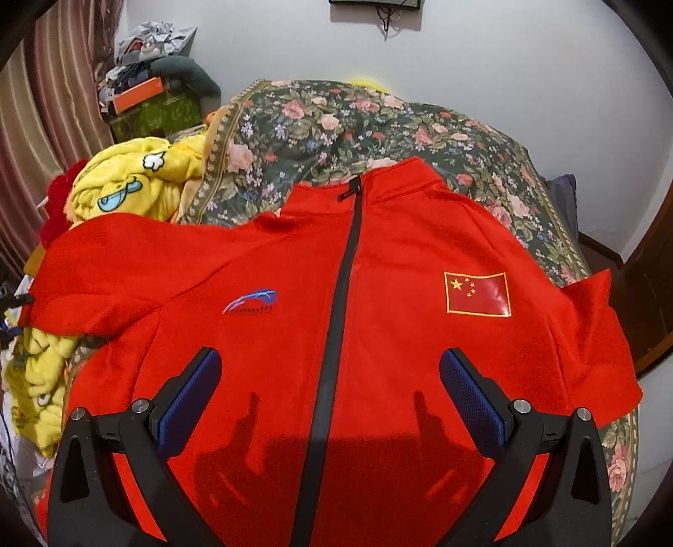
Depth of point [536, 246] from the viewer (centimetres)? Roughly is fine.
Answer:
29 centimetres
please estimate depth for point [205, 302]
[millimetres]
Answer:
252 millimetres
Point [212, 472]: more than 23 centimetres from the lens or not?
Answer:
no
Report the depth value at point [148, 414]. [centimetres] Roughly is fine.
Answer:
6 centimetres
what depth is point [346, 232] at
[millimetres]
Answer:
274 millimetres
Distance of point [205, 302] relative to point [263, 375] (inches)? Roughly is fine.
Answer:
5 inches
